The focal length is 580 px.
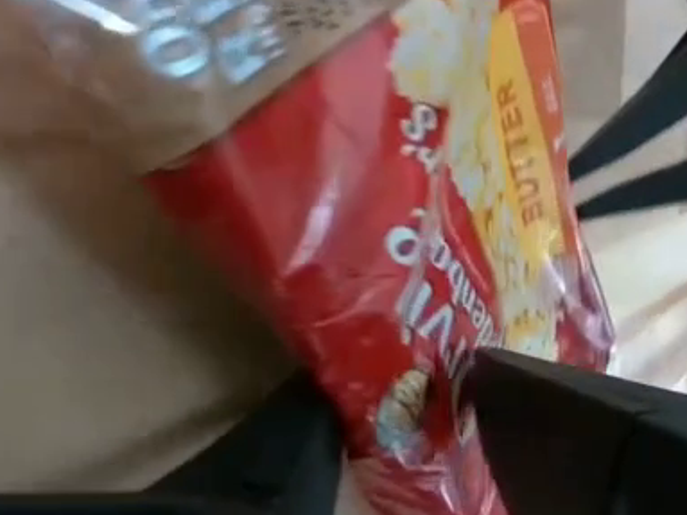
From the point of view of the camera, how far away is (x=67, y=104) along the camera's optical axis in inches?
2.78

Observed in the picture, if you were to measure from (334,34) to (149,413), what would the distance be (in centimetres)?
5.6

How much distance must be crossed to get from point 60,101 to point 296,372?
0.051m

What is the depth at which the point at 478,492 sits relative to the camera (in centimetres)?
9.9

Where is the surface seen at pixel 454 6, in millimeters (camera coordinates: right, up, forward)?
(17, 38, 89)

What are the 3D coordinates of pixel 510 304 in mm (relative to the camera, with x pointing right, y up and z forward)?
(31, -9, 108)

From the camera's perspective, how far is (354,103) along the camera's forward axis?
0.077m

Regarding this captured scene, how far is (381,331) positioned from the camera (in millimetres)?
81

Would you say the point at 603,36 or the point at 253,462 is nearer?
the point at 253,462

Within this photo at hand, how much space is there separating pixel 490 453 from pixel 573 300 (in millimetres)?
48

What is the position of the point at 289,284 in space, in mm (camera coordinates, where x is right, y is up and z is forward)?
(-7, -3, 74)

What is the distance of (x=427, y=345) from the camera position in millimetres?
87

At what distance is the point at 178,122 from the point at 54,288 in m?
0.026

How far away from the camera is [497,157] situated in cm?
10.6

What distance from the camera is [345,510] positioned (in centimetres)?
10.7

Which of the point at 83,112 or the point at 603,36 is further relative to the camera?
the point at 603,36

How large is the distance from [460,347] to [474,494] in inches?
1.06

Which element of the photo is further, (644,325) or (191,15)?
(644,325)

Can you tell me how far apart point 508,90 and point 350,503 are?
0.271ft

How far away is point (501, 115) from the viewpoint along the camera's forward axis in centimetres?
10.7

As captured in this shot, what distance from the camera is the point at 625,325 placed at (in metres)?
0.219
